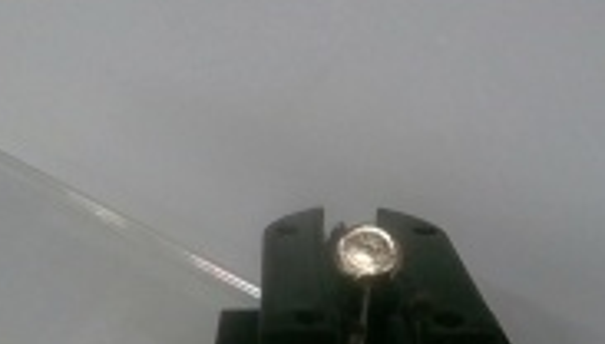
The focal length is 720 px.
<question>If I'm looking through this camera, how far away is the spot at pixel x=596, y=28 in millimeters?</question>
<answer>about 176 mm</answer>
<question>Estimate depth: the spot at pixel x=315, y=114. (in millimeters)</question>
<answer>about 167 mm</answer>
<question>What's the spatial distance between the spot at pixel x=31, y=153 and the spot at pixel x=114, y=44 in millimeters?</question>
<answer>about 37 mm</answer>
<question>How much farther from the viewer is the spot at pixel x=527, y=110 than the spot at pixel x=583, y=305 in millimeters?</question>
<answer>about 28 mm</answer>
